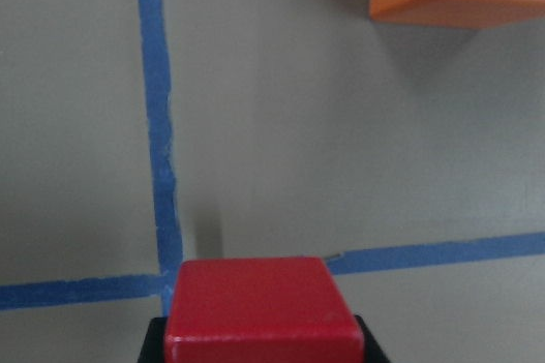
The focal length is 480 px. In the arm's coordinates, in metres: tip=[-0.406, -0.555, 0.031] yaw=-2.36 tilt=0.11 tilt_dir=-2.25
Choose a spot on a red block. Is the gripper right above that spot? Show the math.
Red block: at (266, 338)
Spot straight below the gripper: (254, 342)
Gap right in the picture ≈ -0.002 m
Gap up in the picture ≈ 0.016 m
Picture right, in the arm's axes = (cos(yaw), sin(yaw)) = (cos(-2.36), sin(-2.36)) = (-0.710, -0.704)
Picture up, in the arm's axes = (-sin(yaw), cos(yaw)) = (0.704, -0.710)
Move = gap right × picture right + gap up × picture up = -0.002 × (-0.710, -0.704) + 0.016 × (0.704, -0.710) = (0.013, -0.010) m
Target = tip + move = (-0.406, -0.555) + (0.013, -0.010) = (-0.393, -0.565) m
Length of the move = √(0.013² + (-0.010)²) = 0.016 m
Lined up (within 0.02 m)? 0.016 < 0.02, so yes
